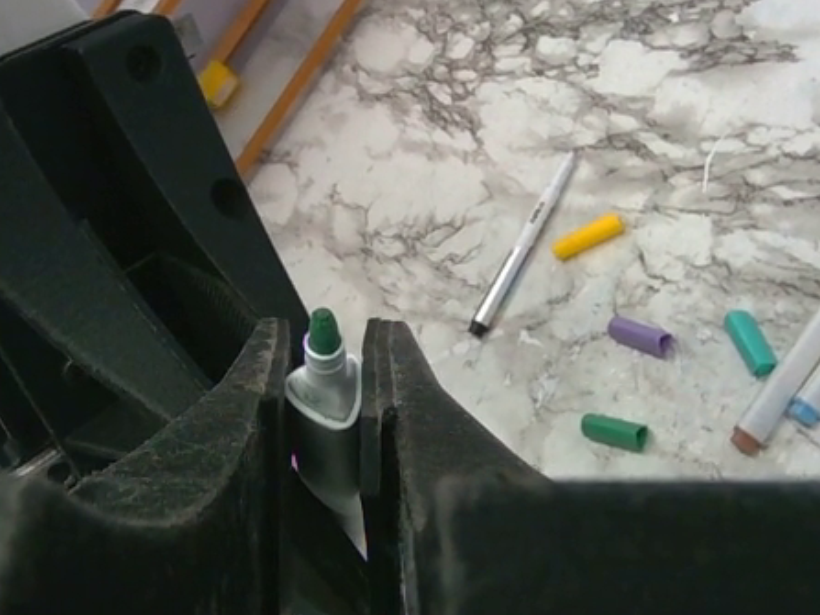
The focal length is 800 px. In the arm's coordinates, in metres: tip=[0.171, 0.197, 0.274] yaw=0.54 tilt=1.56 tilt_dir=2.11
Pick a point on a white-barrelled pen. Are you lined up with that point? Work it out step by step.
White-barrelled pen: pixel (321, 393)
Spot straight below the gripper: (770, 612)
Offset right in the image ≈ 0.012 m, after correcting for the viewing angle (in raw pixels, the point is left of the landing spot)
Offset up in the image ≈ -0.023 m, after correcting for the viewing angle (in raw pixels, the point is above the landing spot)
Image right, in the arm's axes = (cos(yaw), sin(yaw)) = (cos(0.54), sin(0.54)) = (0.858, 0.514)
Image up, in the arm's axes = (-sin(yaw), cos(yaw)) = (-0.514, 0.858)
Move = offset right × image right + offset up × image up = 0.012 × (0.858, 0.514) + (-0.023) × (-0.514, 0.858) = (0.022, -0.014) m
Target = tip + move = (0.171, 0.197) + (0.022, -0.014) = (0.193, 0.183) m
Length of the move = √(0.022² + (-0.014)²) = 0.026 m
Lined up (within 0.02 m)? 0.026 ≥ 0.02, so no
